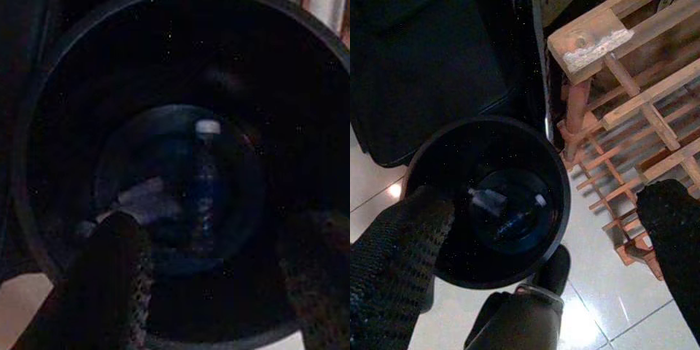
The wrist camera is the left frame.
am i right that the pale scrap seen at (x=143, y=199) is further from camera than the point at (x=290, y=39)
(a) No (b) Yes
b
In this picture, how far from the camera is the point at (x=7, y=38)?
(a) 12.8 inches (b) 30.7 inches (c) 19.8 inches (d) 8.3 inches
a
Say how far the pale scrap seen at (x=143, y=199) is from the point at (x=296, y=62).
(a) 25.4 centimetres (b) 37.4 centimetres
a
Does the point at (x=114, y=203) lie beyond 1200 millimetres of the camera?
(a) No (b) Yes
a
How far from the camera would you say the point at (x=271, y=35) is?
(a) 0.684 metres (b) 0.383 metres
b
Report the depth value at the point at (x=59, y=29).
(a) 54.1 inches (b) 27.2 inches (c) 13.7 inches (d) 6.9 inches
c
